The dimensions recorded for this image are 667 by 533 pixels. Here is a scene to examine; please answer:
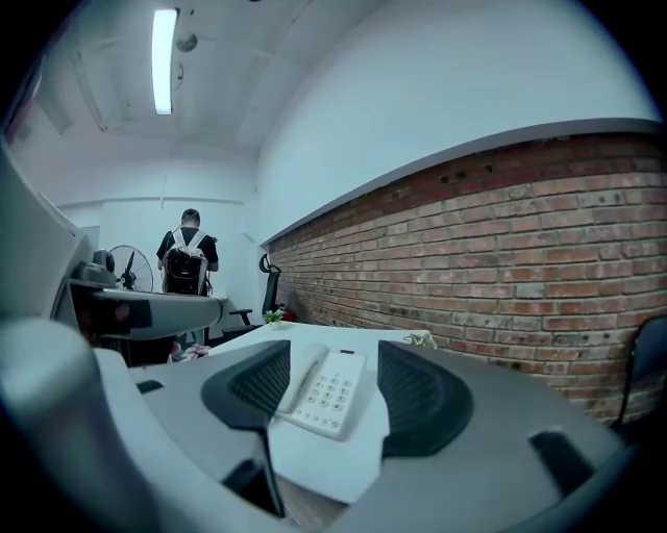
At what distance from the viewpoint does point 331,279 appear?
45.05 inches

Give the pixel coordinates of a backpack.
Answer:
(188,260)

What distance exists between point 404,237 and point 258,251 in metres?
2.144

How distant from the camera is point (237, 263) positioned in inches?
82.50

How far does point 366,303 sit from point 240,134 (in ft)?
9.412

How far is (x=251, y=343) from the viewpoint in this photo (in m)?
0.564

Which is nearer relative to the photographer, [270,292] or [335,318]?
[335,318]

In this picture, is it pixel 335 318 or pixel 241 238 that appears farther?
pixel 241 238

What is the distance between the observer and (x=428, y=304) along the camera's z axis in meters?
0.620

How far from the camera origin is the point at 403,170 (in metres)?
0.564

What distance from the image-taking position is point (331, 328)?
71.5cm

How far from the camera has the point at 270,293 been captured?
1264mm

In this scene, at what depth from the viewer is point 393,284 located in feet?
2.491

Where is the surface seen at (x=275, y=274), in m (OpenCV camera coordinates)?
(-0.484, 0.076, 1.294)

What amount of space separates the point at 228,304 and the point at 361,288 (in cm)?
199.4

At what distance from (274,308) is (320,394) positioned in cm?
105.8

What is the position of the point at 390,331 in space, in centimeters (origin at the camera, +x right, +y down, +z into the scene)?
(24.3, 28.0, 61.4)

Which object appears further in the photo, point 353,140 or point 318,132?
point 318,132
